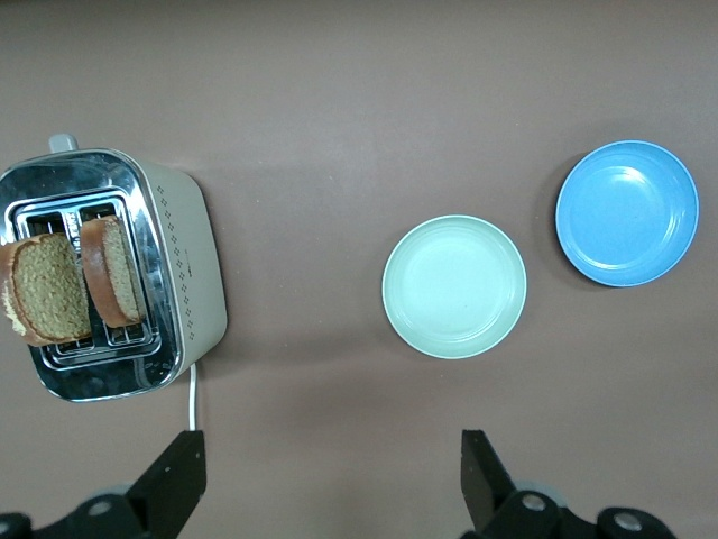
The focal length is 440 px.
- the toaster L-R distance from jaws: 11.0 in left
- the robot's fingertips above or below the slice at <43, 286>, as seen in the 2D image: below
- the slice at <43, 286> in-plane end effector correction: 11.4 in left; 1.1 in up
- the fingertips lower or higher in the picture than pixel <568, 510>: higher
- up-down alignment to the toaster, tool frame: 4.7 in up
